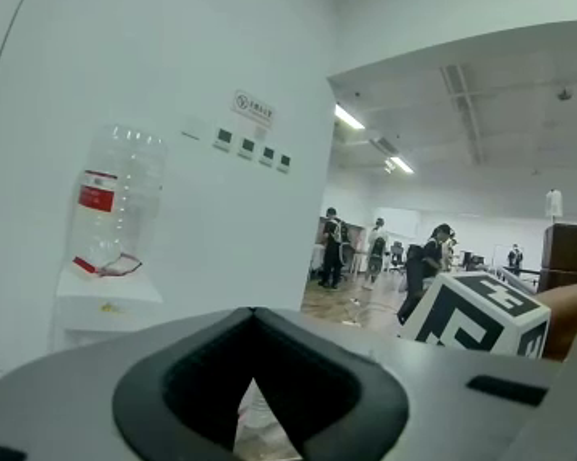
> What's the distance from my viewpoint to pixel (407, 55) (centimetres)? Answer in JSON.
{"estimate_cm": 112.5}
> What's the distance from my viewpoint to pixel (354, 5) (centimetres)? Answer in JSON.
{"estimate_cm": 132.9}
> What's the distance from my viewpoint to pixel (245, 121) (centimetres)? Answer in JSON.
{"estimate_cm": 103.8}
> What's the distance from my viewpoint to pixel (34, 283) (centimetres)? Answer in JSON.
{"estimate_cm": 53.8}
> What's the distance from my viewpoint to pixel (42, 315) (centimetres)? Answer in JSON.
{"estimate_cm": 56.6}
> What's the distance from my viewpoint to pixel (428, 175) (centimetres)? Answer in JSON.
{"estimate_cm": 548.0}
